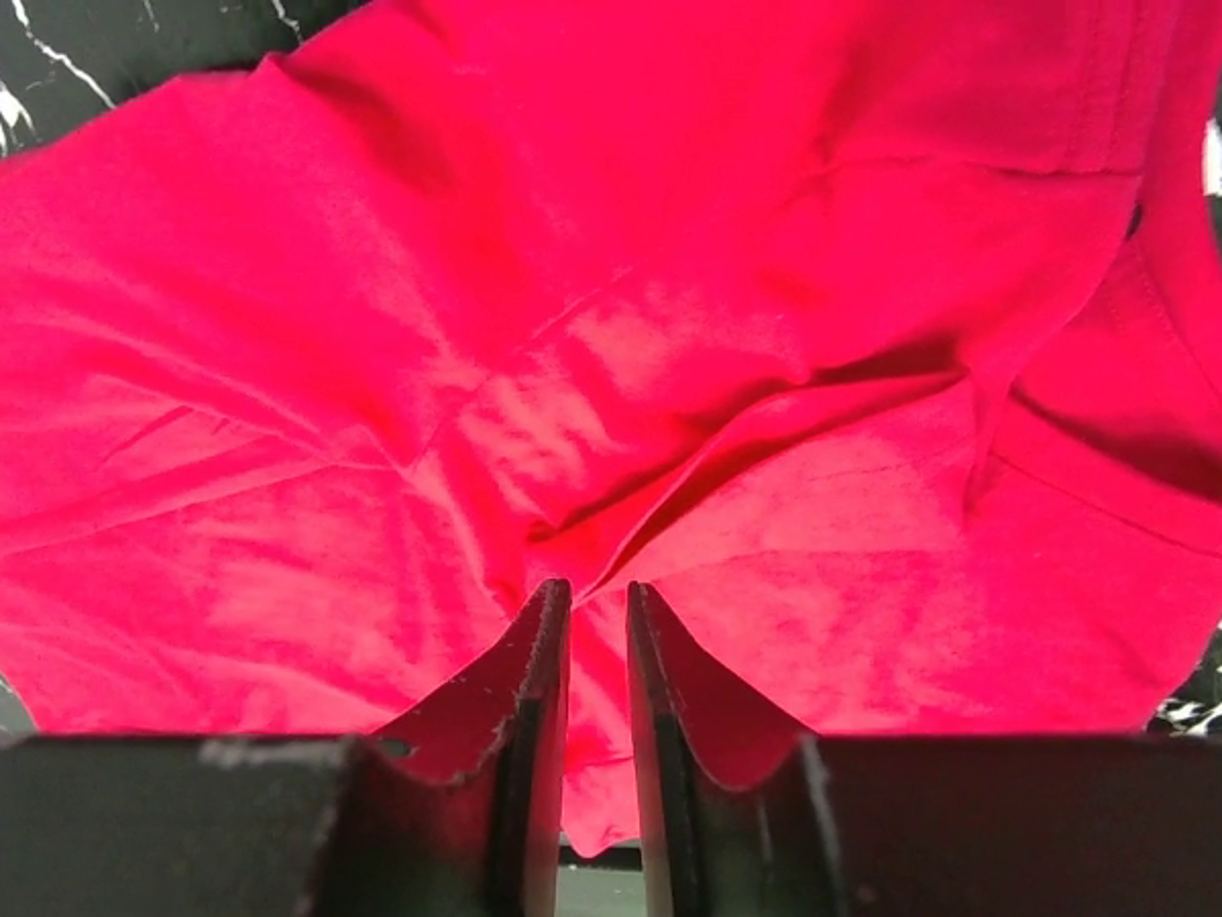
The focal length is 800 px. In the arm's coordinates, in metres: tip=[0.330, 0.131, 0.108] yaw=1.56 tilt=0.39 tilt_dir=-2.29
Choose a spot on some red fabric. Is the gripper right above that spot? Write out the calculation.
Red fabric: pixel (762, 310)
Going straight down, the gripper lands at: (695, 384)
Offset right in the picture ≈ 0.016 m
Offset up in the picture ≈ 0.024 m
Picture right, in the arm's axes = (cos(yaw), sin(yaw)) = (cos(1.56), sin(1.56)) = (0.011, 1.000)
Picture up, in the arm's axes = (-sin(yaw), cos(yaw)) = (-1.000, 0.011)
Move = offset right × picture right + offset up × picture up = 0.016 × (0.011, 1.000) + 0.024 × (-1.000, 0.011) = (-0.024, 0.016) m
Target = tip + move = (0.330, 0.131) + (-0.024, 0.016) = (0.306, 0.147) m
Length of the move = √((-0.024)² + 0.016²) = 0.029 m
Lined up (within 0.02 m)? 0.029 ≥ 0.02, so no
